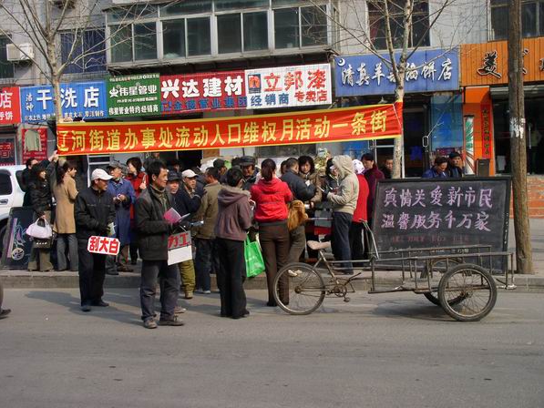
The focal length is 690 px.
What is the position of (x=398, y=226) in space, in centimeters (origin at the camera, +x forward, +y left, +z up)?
(1006, -185, -33)

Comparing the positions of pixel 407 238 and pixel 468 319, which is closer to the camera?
pixel 468 319

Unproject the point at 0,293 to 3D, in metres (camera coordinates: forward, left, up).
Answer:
(8.45, 3.32, -1.10)

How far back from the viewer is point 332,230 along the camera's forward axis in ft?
34.0

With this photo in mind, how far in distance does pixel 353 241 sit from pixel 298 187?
1530 millimetres

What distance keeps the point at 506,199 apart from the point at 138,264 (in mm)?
6215

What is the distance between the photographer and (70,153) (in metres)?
11.5

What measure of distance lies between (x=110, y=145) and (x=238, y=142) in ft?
7.25

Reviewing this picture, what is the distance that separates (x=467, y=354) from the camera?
21.1 ft

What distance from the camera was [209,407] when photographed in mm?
5180

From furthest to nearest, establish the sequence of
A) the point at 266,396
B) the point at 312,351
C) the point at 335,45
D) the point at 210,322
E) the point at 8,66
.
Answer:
the point at 8,66
the point at 335,45
the point at 210,322
the point at 312,351
the point at 266,396

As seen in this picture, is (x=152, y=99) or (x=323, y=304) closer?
(x=323, y=304)

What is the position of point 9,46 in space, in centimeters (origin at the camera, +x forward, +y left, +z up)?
(2262, 859, 515)

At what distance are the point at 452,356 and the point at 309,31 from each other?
589 inches

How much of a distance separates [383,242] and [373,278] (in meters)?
2.02

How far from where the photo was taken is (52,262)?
11.4 metres

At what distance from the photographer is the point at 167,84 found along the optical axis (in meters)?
20.9

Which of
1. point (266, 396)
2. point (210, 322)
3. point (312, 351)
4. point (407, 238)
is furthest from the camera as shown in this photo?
point (407, 238)

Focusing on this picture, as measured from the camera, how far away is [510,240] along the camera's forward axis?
13887 mm

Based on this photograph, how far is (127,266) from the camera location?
11.3m

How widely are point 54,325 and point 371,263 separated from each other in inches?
151

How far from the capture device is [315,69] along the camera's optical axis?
19687mm
